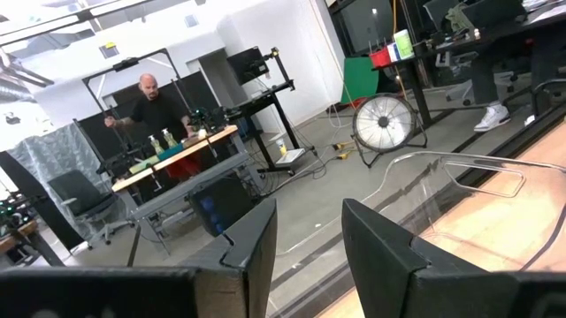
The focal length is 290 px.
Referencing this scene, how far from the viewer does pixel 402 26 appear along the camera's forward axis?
3.584 meters

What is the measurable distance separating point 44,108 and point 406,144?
500.6 cm

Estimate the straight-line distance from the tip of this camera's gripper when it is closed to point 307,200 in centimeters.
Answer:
265.8

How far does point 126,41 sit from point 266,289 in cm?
531.1

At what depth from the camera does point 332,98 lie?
545.1 centimetres

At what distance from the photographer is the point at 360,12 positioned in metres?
4.692

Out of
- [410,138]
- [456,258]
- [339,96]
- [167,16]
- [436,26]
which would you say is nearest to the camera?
[456,258]

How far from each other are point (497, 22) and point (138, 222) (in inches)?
141.27

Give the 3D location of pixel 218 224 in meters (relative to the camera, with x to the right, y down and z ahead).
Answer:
(-0.636, 0.593, 2.721)

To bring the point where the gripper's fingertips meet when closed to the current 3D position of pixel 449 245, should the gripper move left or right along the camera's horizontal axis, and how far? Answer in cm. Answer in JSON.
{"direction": "right", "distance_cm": 18.1}

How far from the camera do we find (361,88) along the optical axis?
16.657 ft

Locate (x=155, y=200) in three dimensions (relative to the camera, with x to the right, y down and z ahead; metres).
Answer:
(-1.254, 0.370, 2.739)

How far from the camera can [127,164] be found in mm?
2888

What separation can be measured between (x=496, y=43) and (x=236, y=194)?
2.802 metres

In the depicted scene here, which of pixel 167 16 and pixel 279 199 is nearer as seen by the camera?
pixel 279 199

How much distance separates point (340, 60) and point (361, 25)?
70.9 centimetres

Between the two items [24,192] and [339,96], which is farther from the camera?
[339,96]

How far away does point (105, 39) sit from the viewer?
4.294 metres

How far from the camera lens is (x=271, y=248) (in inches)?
3.50

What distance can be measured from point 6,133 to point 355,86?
543.4 cm

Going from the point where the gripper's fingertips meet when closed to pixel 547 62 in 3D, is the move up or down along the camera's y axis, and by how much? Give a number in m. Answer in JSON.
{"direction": "up", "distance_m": 0.805}

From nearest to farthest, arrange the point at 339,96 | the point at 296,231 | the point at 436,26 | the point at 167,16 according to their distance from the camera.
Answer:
the point at 296,231
the point at 436,26
the point at 167,16
the point at 339,96

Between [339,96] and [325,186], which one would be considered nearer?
[325,186]

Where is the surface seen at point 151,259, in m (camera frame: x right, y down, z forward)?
(-1.376, 0.994, 2.918)

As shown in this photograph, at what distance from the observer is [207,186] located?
8.877 feet

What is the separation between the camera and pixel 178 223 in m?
3.487

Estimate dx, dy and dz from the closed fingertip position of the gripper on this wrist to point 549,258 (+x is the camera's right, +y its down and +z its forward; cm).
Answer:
(23.8, 7.1, 15.7)
